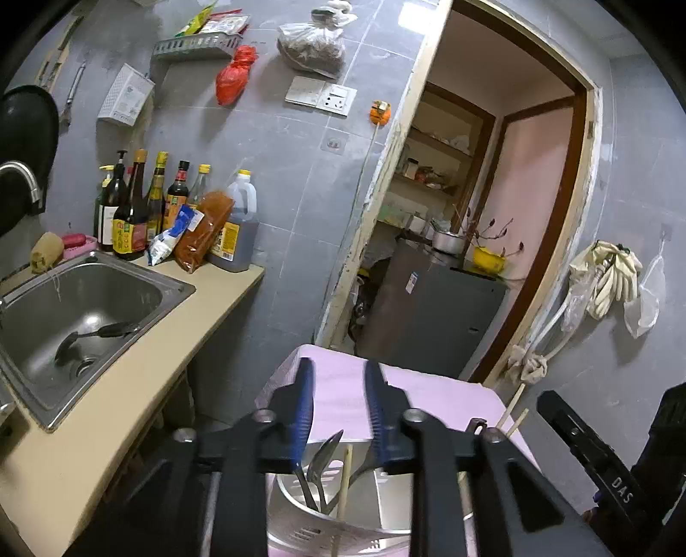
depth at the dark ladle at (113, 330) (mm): 301
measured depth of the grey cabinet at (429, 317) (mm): 1188
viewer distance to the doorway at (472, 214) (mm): 1727
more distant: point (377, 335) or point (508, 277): point (377, 335)
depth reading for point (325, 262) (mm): 721
